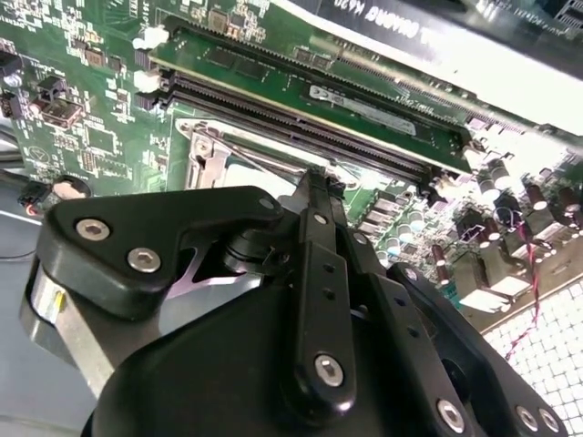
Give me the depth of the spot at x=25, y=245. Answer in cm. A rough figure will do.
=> 24 centimetres
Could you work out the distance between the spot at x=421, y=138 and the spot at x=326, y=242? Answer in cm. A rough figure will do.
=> 7 centimetres
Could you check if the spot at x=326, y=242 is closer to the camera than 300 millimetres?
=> yes
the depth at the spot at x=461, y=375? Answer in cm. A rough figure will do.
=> 9 centimetres
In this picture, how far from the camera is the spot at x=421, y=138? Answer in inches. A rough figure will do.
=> 6 inches
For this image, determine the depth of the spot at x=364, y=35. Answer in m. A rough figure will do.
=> 0.08 metres
